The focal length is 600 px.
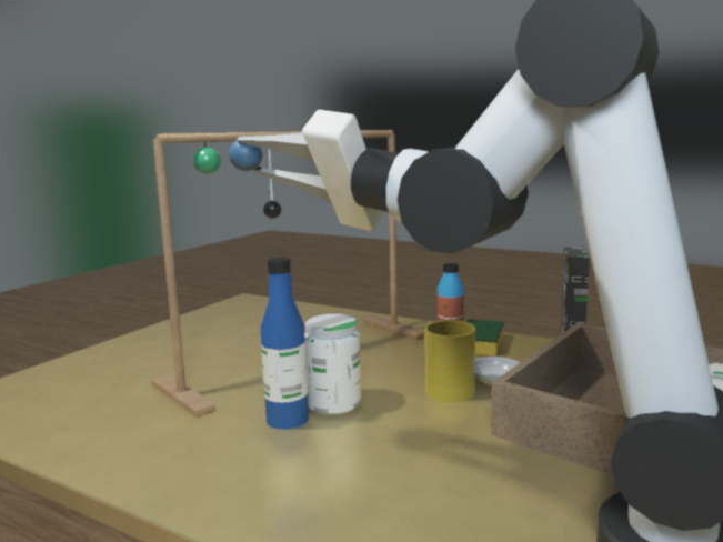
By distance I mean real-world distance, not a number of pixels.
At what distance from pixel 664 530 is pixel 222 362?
0.763 meters

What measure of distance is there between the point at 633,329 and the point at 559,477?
0.274 metres

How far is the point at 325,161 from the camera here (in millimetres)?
632

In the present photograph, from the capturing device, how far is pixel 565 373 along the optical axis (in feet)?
3.117

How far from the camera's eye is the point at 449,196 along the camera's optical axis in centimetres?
55.0

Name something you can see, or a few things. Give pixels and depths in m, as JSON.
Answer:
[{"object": "ball", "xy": [207, 160], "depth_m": 0.890}, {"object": "jar", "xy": [332, 363], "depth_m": 0.844}, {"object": "mug", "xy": [450, 360], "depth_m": 0.880}, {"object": "bowl", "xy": [492, 368], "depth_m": 0.992}]

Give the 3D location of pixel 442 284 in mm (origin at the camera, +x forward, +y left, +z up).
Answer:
(1142, -155, -26)

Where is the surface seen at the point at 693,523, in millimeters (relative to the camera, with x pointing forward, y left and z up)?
(488, -273, -208)

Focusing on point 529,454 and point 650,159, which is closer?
point 650,159

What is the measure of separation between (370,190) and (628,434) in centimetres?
33.0

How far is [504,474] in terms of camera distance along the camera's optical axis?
70.4cm

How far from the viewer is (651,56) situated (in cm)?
48.9

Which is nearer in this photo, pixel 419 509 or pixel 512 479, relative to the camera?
pixel 419 509

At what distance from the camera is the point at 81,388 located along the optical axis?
39.19 inches

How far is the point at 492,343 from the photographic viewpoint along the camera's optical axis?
106.1 cm

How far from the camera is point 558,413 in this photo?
72.4 cm

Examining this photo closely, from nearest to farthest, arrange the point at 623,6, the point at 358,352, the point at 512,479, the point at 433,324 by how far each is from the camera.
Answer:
the point at 623,6 → the point at 512,479 → the point at 358,352 → the point at 433,324

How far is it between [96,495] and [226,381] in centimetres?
32.0
